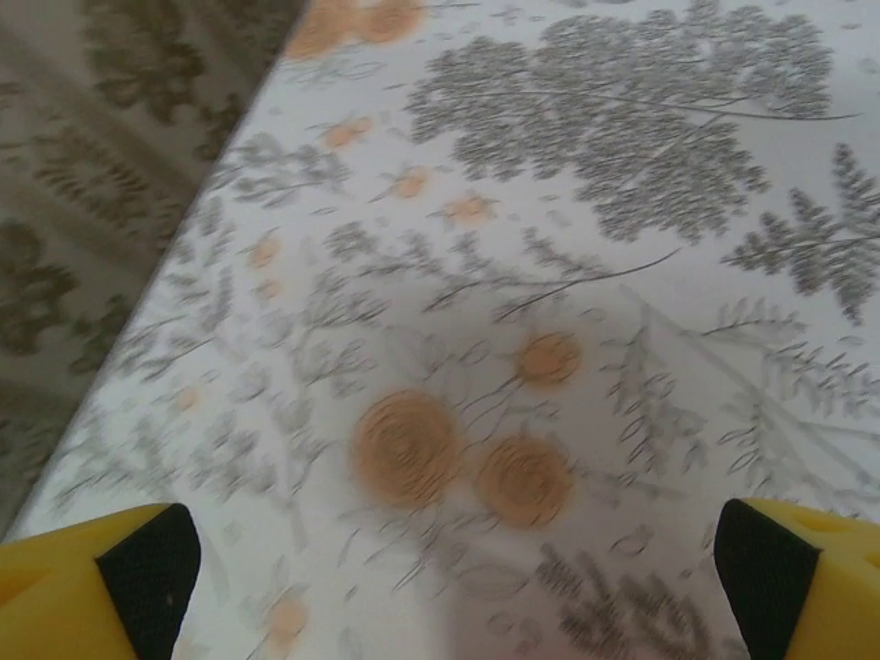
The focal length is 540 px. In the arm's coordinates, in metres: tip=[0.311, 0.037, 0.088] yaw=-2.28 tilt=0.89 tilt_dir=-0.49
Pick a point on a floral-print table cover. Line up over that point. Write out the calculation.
Floral-print table cover: at (512, 294)
Where the gripper would land: (519, 540)
Gap right in the image ≈ 0.003 m
Gap up in the image ≈ 0.080 m
Image right, in the arm's axes = (cos(yaw), sin(yaw)) = (cos(-2.28), sin(-2.28)) = (-0.651, -0.759)
Image up, in the arm's axes = (-sin(yaw), cos(yaw)) = (0.759, -0.651)
Move = gap right × image right + gap up × image up = 0.003 × (-0.651, -0.759) + 0.080 × (0.759, -0.651) = (0.059, -0.054) m
Target = tip + move = (0.311, 0.037) + (0.059, -0.054) = (0.370, -0.017) m
Distance to move = √(0.059² + (-0.054)²) = 0.080 m
Lined up before moving (within 0.02 m)? 0.080 ≥ 0.02, so no
